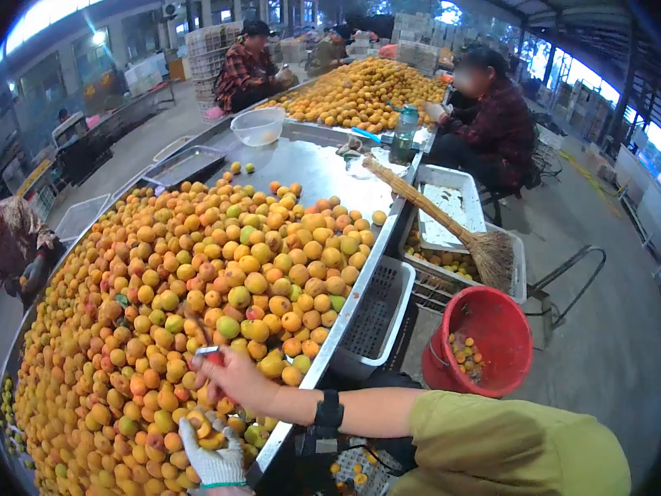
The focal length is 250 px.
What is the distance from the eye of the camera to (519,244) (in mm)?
838

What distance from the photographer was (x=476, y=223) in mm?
842

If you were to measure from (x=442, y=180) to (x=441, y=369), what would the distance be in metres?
0.751

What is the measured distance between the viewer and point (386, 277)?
847mm

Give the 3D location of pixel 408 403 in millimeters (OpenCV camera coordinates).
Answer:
(104, 205, 278)

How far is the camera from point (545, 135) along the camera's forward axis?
129.7 centimetres

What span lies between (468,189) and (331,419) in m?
0.985

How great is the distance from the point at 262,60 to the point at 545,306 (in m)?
2.502

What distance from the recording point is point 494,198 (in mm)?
1228

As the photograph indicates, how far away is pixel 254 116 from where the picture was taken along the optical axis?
108.9cm

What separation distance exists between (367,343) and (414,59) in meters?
3.105

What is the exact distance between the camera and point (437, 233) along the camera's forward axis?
2.921 feet

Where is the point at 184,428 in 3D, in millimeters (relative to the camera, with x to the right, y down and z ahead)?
(-218, 269, 259)

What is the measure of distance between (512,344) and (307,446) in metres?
0.751

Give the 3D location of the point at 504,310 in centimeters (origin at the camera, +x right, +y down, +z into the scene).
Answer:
(57.0, 20.2, 67.1)

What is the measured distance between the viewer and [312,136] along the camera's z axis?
1.074 meters

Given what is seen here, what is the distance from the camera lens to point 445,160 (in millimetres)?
1091
